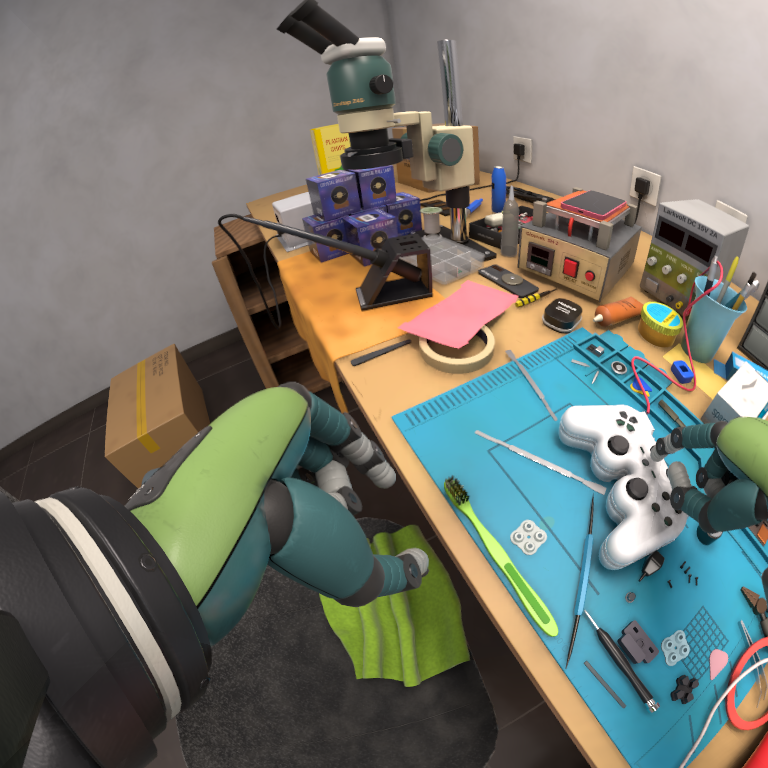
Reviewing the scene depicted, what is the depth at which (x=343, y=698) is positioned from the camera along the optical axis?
0.370 metres

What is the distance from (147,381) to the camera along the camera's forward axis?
1227mm

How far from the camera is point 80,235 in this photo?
3.664 ft

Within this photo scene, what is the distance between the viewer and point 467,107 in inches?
41.19

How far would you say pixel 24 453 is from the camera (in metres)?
1.427

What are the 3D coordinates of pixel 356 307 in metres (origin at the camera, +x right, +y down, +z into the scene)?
(-0.042, -0.117, 0.536)

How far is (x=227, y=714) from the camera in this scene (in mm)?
343

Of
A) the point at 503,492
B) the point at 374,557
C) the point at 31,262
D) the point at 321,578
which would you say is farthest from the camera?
the point at 31,262

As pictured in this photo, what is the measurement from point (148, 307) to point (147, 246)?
32.1 centimetres

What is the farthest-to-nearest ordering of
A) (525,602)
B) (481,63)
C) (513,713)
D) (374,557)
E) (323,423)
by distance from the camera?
(481,63)
(513,713)
(525,602)
(323,423)
(374,557)

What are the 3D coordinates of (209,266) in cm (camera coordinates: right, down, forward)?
(-85.5, -57.5, 154.4)

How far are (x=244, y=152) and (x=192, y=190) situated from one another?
11.36 inches

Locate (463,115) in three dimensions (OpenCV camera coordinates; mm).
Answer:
(308, -1040, 1090)

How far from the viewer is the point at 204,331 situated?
1738 mm

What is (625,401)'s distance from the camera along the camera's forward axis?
1.120 feet

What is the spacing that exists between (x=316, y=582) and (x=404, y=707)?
0.471 m

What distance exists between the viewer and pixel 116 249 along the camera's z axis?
125.5 cm

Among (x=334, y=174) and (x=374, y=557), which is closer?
(x=374, y=557)

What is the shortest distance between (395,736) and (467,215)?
3.308 feet

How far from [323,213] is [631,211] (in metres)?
0.574

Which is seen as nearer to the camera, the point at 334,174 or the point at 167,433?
the point at 334,174

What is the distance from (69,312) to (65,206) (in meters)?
0.540
